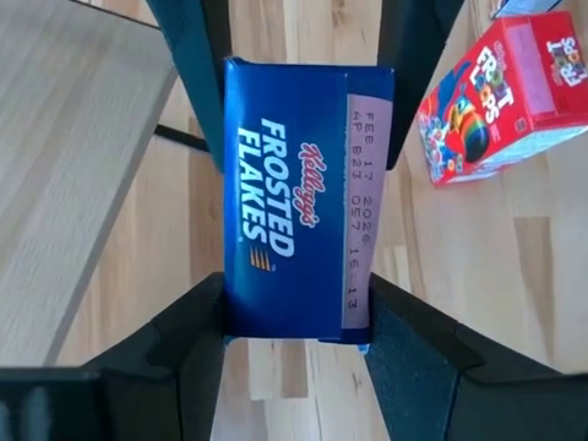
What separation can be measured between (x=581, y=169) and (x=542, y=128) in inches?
6.72

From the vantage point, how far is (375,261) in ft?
1.072

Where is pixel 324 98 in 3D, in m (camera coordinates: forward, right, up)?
(0.093, 0.007, 0.028)

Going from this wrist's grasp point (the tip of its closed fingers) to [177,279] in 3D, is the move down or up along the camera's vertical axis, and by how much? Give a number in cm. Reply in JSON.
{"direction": "down", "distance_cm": 2.7}

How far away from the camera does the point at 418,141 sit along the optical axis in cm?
35.2

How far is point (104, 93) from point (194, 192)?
0.485 ft

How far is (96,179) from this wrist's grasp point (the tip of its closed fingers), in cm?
11.6

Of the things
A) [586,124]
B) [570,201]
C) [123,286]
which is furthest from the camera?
[570,201]

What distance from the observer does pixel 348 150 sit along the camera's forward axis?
0.309ft

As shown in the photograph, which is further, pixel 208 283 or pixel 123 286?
pixel 123 286

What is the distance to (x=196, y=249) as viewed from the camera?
0.314 metres

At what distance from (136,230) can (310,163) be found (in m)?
0.256

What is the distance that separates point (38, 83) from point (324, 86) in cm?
15.6

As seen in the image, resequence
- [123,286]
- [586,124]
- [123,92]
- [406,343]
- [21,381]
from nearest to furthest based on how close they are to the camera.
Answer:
[21,381] → [406,343] → [123,92] → [586,124] → [123,286]

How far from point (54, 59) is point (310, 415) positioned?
283 mm

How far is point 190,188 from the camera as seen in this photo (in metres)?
0.323

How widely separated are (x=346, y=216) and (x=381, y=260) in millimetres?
244

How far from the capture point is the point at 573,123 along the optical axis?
0.231 metres

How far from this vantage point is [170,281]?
307 mm

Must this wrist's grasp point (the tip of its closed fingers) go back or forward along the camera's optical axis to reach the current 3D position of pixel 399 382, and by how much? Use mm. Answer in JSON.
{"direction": "back", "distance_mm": 28}

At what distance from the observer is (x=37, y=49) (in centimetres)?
18.0

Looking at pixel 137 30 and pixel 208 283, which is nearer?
pixel 208 283

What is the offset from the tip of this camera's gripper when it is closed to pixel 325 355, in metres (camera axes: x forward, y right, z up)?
(0.198, 0.023, -0.084)

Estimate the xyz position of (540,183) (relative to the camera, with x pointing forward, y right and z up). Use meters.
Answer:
(0.355, 0.210, 0.032)

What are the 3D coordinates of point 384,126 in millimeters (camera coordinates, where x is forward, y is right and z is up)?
(97, 21, 22)

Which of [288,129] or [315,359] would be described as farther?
[315,359]

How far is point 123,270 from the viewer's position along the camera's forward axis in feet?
0.998
